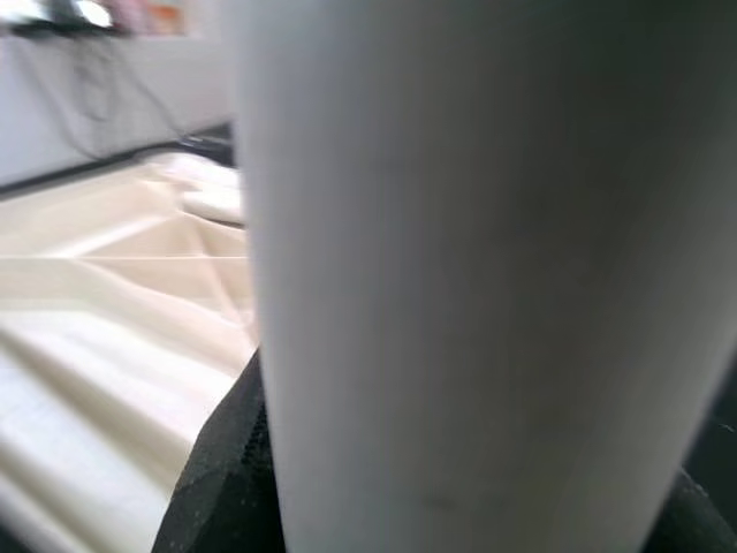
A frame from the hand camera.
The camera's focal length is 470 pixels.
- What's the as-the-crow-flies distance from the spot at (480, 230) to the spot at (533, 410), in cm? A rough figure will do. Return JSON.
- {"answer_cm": 3}
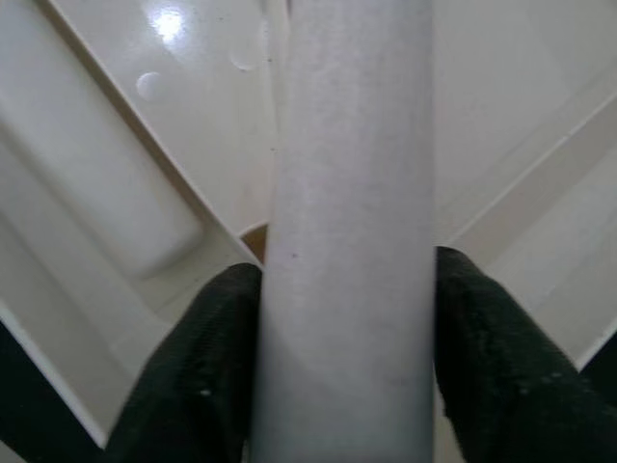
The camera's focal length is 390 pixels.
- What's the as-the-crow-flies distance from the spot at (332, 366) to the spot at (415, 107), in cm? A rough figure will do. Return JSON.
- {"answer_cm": 5}
